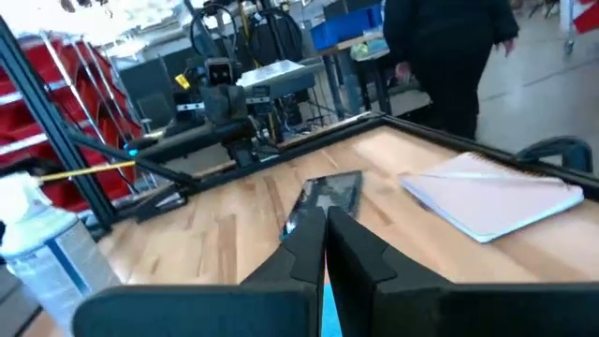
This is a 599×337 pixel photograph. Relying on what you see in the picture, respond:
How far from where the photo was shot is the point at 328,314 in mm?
297

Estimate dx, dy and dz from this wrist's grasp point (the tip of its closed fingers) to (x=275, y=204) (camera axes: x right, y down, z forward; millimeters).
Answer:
(-55, 49, 455)

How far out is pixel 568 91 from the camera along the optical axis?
255.2 cm

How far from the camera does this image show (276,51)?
1563 mm

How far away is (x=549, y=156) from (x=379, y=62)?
2.02 metres

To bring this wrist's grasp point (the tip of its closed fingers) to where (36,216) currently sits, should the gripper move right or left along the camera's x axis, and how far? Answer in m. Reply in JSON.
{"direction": "left", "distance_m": 0.266}

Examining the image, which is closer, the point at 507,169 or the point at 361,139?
the point at 507,169

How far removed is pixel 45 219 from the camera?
0.29 m

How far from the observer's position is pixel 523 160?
0.40m

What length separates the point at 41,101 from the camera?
62.3cm

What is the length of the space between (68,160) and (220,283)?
511 mm

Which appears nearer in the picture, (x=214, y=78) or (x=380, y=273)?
(x=380, y=273)

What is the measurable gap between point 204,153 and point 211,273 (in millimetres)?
709

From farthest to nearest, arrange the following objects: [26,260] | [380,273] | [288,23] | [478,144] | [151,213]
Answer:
[288,23], [151,213], [478,144], [26,260], [380,273]

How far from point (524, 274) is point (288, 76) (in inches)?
36.40

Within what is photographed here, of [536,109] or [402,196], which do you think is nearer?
[402,196]

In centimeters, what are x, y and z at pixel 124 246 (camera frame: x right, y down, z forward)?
(-34.3, 15.4, 59.0)

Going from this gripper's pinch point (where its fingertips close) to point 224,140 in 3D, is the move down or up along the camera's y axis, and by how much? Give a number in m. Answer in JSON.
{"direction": "up", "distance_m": 0.084}

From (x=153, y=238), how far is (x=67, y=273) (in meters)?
0.30

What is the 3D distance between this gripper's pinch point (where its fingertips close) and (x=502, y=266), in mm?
270

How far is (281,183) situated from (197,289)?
0.62 m

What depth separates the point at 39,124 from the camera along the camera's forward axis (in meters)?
0.63

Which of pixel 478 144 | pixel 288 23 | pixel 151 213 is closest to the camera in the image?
pixel 478 144

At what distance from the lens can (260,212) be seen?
21.82 inches

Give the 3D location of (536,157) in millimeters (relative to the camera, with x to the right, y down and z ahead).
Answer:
(310, -14, 393)

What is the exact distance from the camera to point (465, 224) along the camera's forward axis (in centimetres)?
34.4

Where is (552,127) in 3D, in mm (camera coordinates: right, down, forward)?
(1758, -280, 2088)
